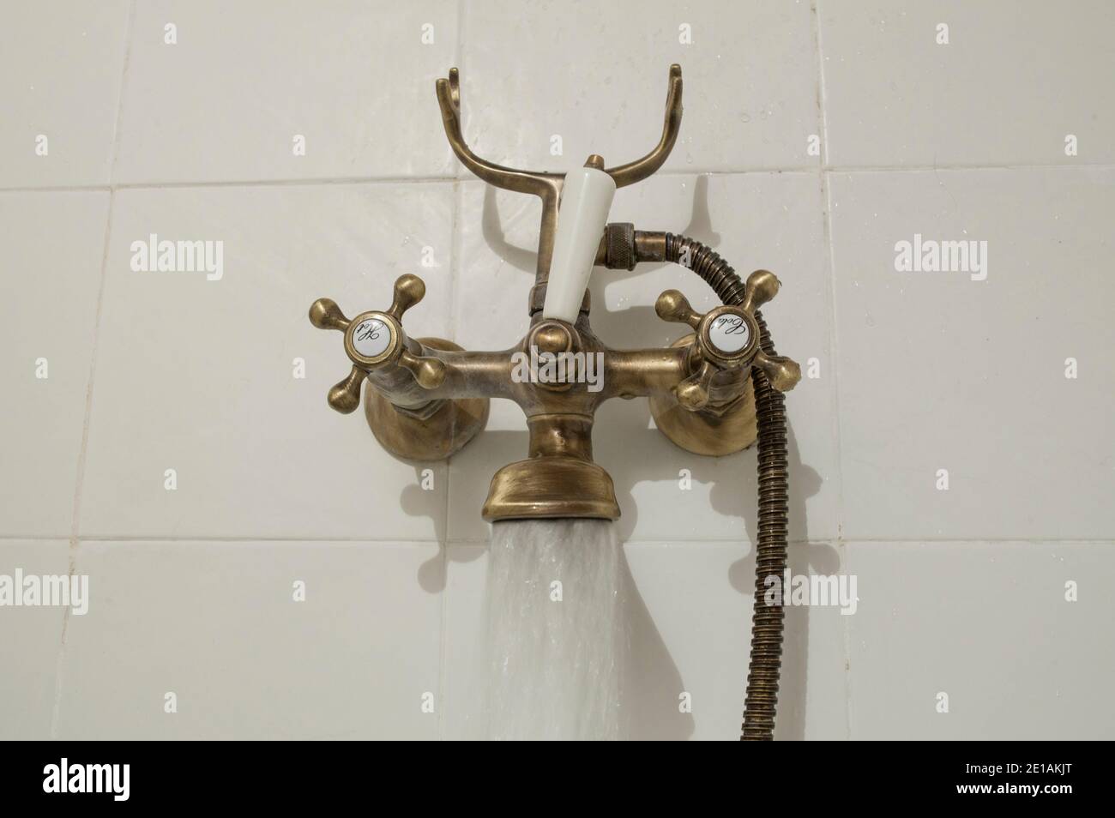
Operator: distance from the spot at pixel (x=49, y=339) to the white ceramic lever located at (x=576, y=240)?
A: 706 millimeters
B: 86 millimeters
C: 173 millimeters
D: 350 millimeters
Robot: D
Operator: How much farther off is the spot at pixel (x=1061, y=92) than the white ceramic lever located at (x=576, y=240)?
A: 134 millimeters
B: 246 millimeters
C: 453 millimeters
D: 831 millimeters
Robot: A
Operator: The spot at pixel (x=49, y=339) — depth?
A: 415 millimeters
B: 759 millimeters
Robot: B
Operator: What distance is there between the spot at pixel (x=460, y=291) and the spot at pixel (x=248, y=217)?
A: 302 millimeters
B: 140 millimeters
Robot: B
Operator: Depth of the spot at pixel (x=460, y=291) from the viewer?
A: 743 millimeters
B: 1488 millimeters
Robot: A
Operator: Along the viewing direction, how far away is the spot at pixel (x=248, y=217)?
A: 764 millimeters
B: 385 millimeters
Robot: A
